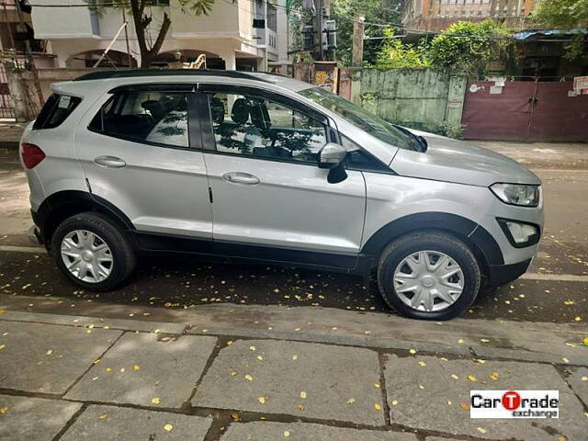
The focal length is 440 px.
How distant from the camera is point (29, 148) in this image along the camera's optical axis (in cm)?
371

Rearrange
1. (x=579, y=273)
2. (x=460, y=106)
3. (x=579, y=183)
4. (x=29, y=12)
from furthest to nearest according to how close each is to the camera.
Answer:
(x=29, y=12) → (x=460, y=106) → (x=579, y=183) → (x=579, y=273)

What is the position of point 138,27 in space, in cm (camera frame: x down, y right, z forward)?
(-416, -335, 938)

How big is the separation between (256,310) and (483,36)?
43.2ft

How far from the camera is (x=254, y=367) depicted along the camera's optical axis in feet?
8.92

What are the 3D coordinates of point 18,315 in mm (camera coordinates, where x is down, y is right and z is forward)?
(726, -2102, 3328)

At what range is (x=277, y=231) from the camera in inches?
136

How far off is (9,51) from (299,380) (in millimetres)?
18108

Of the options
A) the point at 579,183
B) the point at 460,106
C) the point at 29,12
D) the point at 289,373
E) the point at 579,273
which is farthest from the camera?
the point at 29,12

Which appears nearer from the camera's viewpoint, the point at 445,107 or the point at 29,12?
the point at 445,107

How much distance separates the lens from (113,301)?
3756mm

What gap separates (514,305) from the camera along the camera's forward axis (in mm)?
3736

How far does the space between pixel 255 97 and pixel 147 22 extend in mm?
7670

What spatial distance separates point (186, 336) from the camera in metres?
3.02

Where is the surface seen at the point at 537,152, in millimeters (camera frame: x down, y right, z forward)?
(-1775, 6388, 11453)

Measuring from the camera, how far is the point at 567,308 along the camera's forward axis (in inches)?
145

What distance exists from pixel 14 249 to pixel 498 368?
5.01 m

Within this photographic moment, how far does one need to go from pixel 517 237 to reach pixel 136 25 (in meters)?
9.07

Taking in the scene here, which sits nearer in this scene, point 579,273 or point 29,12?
point 579,273

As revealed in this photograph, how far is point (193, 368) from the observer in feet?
8.84

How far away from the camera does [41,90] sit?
46.7ft

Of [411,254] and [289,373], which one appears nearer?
[289,373]

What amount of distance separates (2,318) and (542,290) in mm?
4536
